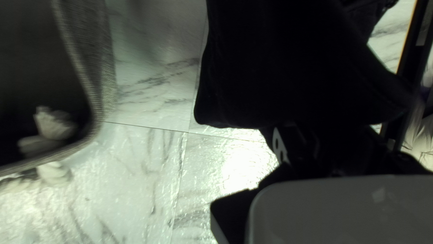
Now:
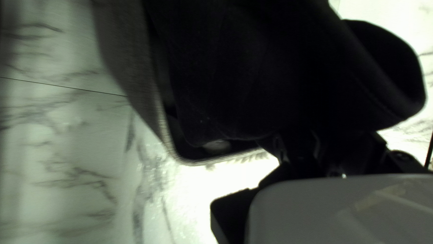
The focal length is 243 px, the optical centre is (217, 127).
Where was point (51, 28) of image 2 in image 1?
out of view
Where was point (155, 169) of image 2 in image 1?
out of view
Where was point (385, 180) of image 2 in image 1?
on the gripper
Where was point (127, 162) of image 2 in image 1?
out of view
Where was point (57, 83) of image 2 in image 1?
out of view
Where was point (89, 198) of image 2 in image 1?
out of view
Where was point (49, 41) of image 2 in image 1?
out of view
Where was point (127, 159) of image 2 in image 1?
out of view
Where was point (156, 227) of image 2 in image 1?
out of view
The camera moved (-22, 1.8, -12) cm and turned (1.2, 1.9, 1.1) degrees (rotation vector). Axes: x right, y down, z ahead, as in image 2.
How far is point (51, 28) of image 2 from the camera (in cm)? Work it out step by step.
Match in image 1: out of view, so can't triangulate
Depth by eye ≈ 29.5 cm
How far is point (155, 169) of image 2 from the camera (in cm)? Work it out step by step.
Match in image 1: out of view, so can't triangulate
Depth by eye ≈ 35.8 cm
